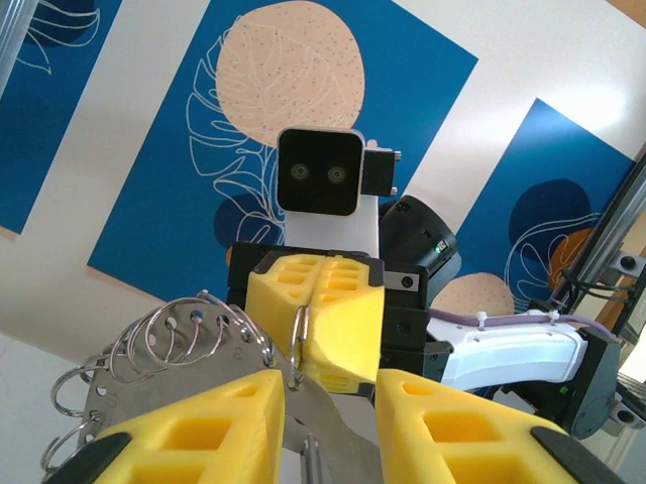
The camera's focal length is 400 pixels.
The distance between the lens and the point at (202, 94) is 625mm.
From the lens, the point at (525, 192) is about 708mm away.
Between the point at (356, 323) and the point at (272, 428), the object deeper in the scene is the point at (356, 323).
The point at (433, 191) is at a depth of 692mm.
